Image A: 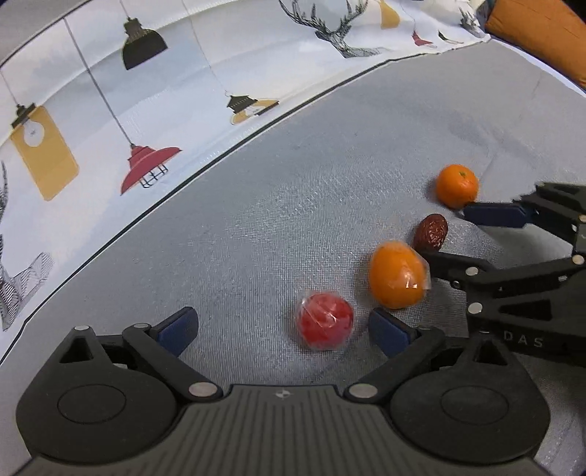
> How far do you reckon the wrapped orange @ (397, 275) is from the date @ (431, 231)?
0.053 m
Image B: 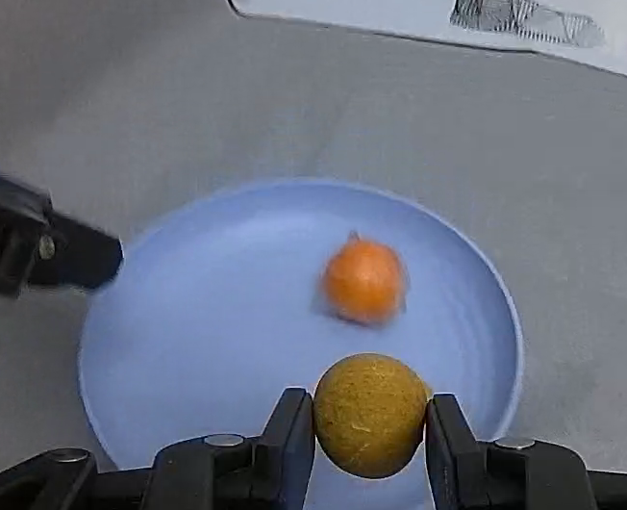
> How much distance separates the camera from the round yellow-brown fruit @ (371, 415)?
0.131 m
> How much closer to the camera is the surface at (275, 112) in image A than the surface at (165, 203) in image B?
0.133 m
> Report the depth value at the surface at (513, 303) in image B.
0.323 m
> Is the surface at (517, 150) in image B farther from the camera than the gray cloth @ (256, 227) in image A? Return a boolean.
True
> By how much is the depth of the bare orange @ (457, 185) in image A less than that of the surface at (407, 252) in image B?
0.191 m
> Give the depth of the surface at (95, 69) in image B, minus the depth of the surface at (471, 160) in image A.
0.243 m
